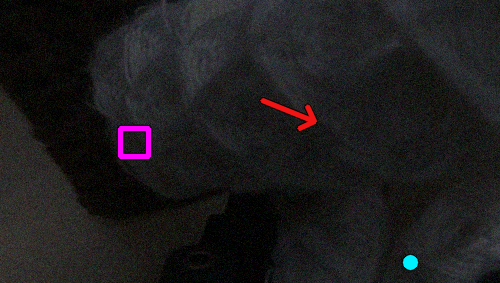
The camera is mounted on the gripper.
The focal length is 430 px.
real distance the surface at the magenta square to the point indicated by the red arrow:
3 cm
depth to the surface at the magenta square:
6 cm
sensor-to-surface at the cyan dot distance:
6 cm
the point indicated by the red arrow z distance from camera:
5 cm
